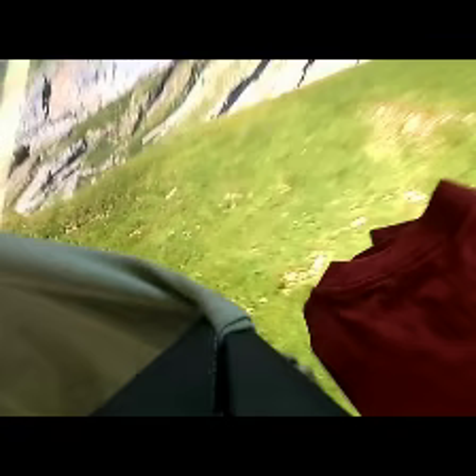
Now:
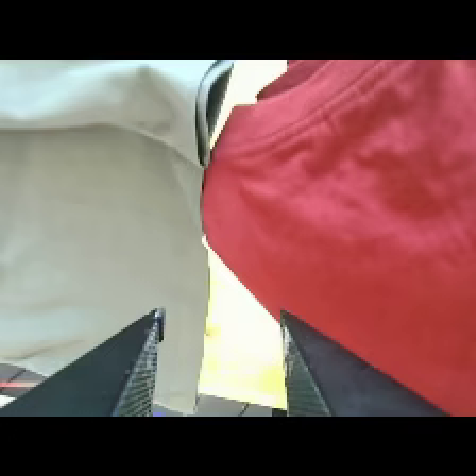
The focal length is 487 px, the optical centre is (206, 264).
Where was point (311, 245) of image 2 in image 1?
[371, 354]
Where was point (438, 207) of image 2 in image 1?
[455, 335]
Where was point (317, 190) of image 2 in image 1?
[376, 319]
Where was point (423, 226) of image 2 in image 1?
[446, 347]
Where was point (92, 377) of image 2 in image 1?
on the gripper
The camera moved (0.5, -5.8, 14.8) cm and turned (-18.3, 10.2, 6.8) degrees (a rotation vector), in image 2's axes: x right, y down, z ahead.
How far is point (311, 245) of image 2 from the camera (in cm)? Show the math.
Match in image 1: (371, 354)
Lens distortion: small
Without the rotation = (371, 354) rotated by (18.3, -10.2, -6.8) degrees = (278, 182)
Parallax in y = 182 − 245 = -63 px
Pixels from centre = 182 − 264 = -82 px
Depth = (focal length × move down − pixels from centre × move ahead) ÷ parallax = (487 × (-5.8) − (-82) × 14.8) ÷ (-63) = (-2824.6 − (-1213.6)) ÷ (-63) = -1611 ÷ (-63) = 25.6 cm
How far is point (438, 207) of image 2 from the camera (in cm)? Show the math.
Match in image 1: (455, 335)
Lens distortion: small
Without the rotation = (455, 335) rotated by (18.3, -10.2, -6.8) degrees = (353, 155)
Parallax in x = 353 − 438 = -85 px
Pixels from centre = 353 − 206 = 147 px
Depth = (focal length × move right − pixels from centre × move ahead) ÷ parallax = (487 × 0.5 − 147 × 14.8) ÷ (-85) = (243.5 − 2175.6) ÷ (-85) = -1932.1 ÷ (-85) = 22.7 cm
